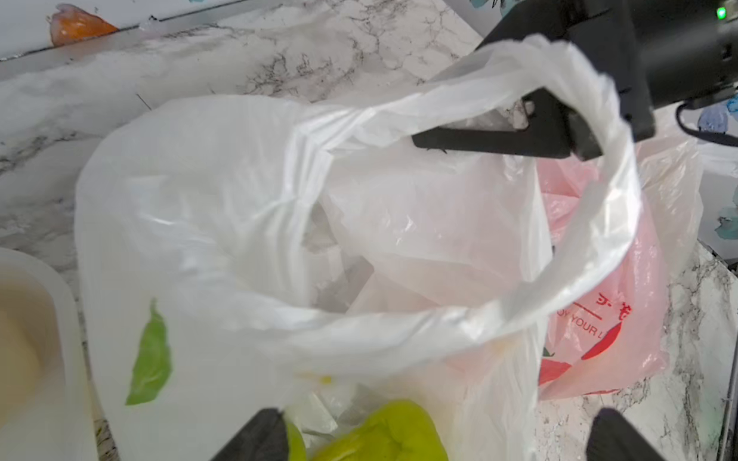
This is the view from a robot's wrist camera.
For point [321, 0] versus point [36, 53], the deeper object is point [321, 0].
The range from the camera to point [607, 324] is 11.6 in.
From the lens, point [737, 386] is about 17.1 in away.
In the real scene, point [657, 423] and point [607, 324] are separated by 7.5 in, point to point.
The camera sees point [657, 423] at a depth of 15.4 in.
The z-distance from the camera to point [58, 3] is 16.2 in.
